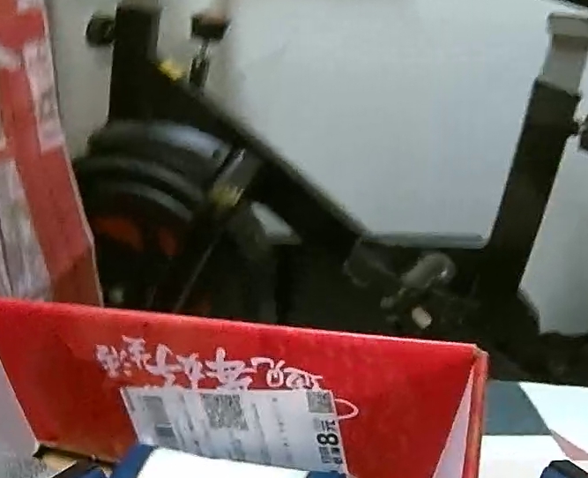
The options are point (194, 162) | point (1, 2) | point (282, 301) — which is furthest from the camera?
point (282, 301)

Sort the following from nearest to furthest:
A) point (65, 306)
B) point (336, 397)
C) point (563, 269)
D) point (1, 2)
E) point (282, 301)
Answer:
point (336, 397) < point (65, 306) < point (1, 2) < point (282, 301) < point (563, 269)

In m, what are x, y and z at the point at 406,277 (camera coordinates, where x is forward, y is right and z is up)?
(0.725, 0.125, -0.042)

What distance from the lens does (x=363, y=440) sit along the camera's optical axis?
1.069 feet

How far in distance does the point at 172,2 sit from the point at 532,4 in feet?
2.063

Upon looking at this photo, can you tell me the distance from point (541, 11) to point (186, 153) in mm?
601

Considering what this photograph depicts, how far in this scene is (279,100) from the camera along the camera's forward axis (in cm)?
116.4

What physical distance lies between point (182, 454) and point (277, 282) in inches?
26.27

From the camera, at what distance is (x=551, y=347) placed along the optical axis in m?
1.130

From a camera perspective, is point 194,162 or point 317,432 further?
point 194,162

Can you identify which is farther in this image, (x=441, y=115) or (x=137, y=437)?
(x=441, y=115)

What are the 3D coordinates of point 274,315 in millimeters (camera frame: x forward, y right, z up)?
(1013, -30, -117)

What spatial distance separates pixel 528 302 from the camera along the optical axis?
91.8 centimetres

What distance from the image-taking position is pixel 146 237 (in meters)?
1.010

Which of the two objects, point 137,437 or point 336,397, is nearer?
point 336,397

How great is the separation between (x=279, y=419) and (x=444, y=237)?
65.2 cm

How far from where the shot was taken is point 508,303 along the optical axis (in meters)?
0.885

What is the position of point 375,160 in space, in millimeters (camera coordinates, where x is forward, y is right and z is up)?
(1151, 143, 138)

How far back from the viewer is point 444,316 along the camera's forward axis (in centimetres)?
71.0

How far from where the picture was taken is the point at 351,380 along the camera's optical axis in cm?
31.5

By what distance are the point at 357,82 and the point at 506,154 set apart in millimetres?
281

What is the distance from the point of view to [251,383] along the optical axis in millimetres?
333

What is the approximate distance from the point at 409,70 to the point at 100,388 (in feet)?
2.796
